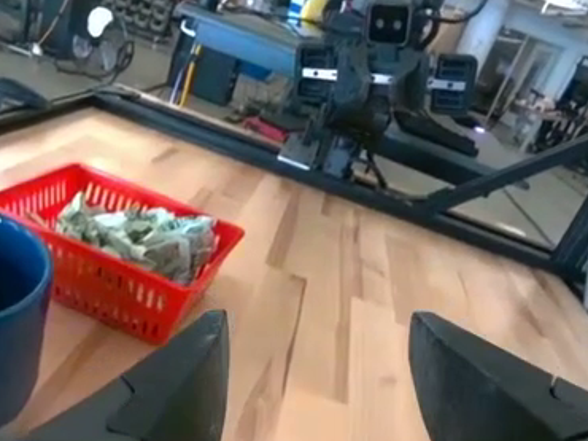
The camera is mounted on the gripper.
**Question:** How far am I from the red basket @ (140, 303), measured at the fingertips, in m? A rough figure will do. Leave out the unit.
**Answer:** 0.25

